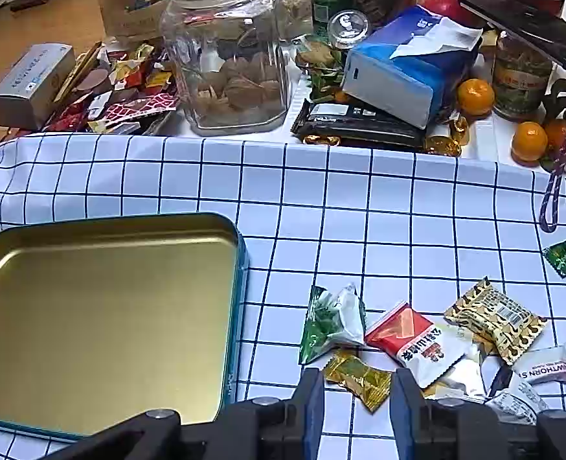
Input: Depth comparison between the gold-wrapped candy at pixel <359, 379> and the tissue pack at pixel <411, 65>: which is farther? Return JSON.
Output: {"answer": "tissue pack"}
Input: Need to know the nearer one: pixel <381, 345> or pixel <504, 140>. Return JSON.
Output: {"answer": "pixel <381, 345>"}
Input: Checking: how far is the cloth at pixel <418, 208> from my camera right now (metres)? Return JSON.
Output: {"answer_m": 0.442}
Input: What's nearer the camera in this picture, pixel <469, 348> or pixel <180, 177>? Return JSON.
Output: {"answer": "pixel <469, 348>"}
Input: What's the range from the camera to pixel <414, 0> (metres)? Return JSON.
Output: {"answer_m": 0.572}
